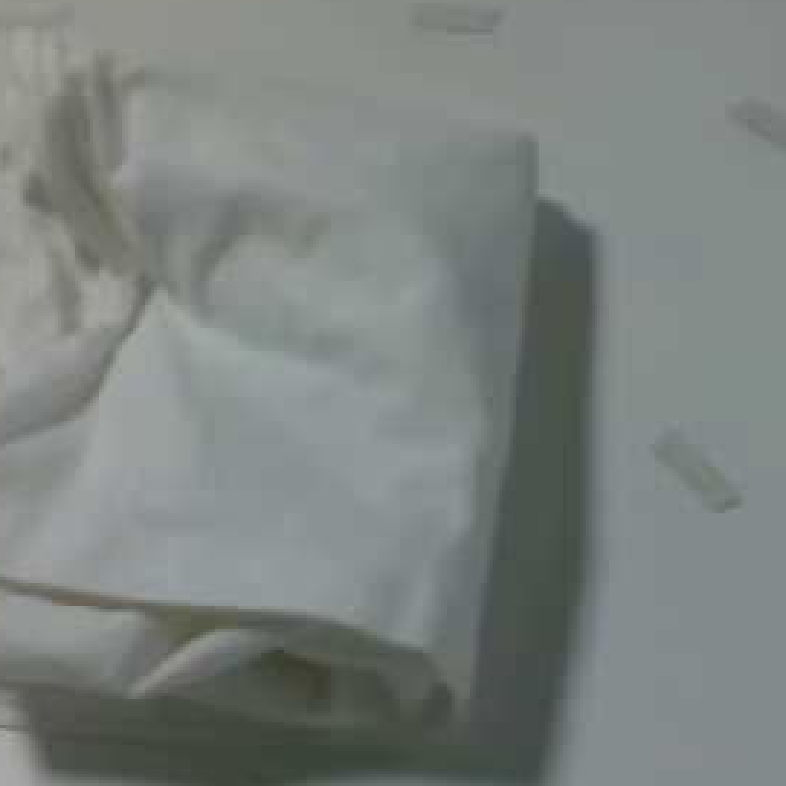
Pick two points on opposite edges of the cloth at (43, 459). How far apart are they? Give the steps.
Physical size ≈ 17.4 cm
Endpoints: (29, 721), (65, 63)
Apparent size = √((65 − 29)² + (721 − 63)²) = 659 px
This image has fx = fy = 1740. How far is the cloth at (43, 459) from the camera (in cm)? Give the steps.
Distance = focal length × physical size / apparent size = 1740 × 17.4 / 659 = 45.9 cm
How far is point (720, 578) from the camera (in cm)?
44.6
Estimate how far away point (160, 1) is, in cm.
65.4
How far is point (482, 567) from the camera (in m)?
0.417
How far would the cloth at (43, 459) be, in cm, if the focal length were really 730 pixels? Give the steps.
Distance = focal length × physical size / apparent size = 730 × 17.4 / 659 = 19.3 cm
